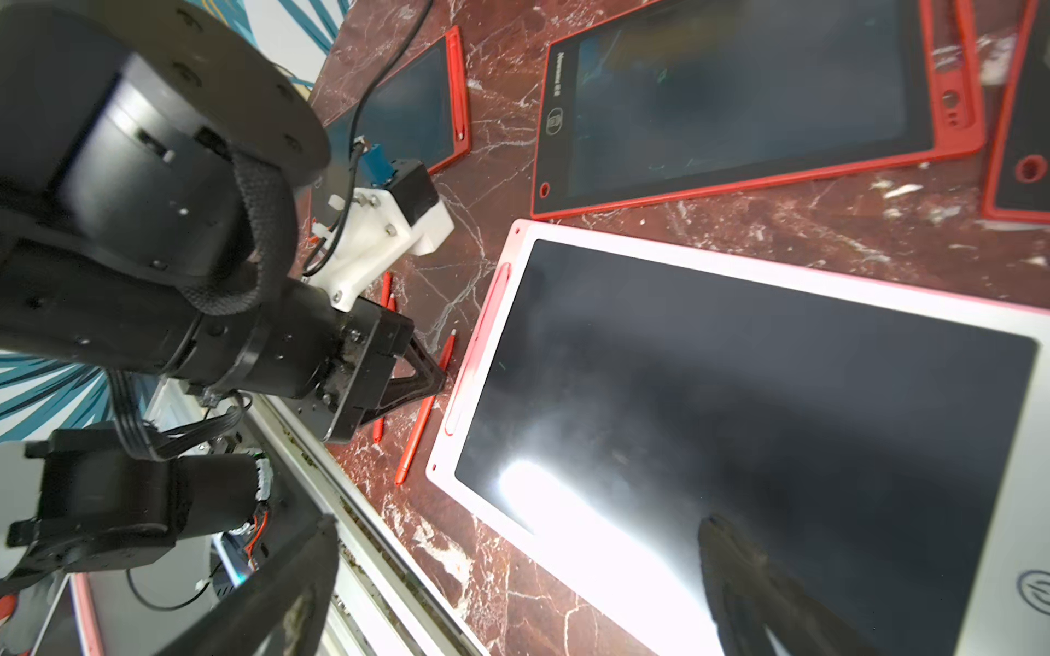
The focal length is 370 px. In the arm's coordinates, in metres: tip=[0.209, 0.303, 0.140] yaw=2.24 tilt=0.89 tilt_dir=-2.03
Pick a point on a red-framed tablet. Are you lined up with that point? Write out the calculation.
Red-framed tablet: at (701, 97)
Spot straight below the gripper: (626, 491)
Error right in the picture ≈ 0.066 m
Error up in the picture ≈ 0.213 m
Picture right, in the arm's axes = (cos(yaw), sin(yaw)) = (cos(2.24), sin(2.24)) = (-0.620, 0.784)
Picture up, in the arm's axes = (-sin(yaw), cos(yaw)) = (-0.784, -0.620)
Move = error right * picture right + error up * picture up = 0.066 * (-0.620, 0.784) + 0.213 * (-0.784, -0.620) = (-0.208, -0.080) m
New position = tip + move = (0.209, 0.303) + (-0.208, -0.080) = (0.001, 0.223) m
Length of the move = sqrt((-0.208)^2 + (-0.080)^2) = 0.223 m
Lined up (within 0.02 m)? 0.223 >= 0.02, so no
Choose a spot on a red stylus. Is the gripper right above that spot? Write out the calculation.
Red stylus: at (446, 351)
Spot straight below the gripper: (626, 491)
Error right in the picture ≈ -0.129 m
Error up in the picture ≈ 0.087 m
Picture right, in the arm's axes = (cos(yaw), sin(yaw)) = (cos(2.24), sin(2.24)) = (-0.620, 0.784)
Picture up, in the arm's axes = (-sin(yaw), cos(yaw)) = (-0.784, -0.620)
Move = error right * picture right + error up * picture up = -0.129 * (-0.620, 0.784) + 0.087 * (-0.784, -0.620) = (0.012, -0.155) m
New position = tip + move = (0.209, 0.303) + (0.012, -0.155) = (0.221, 0.148) m
Length of the move = sqrt(0.012^2 + (-0.155)^2) = 0.155 m
Lined up (within 0.02 m)? 0.155 >= 0.02, so no
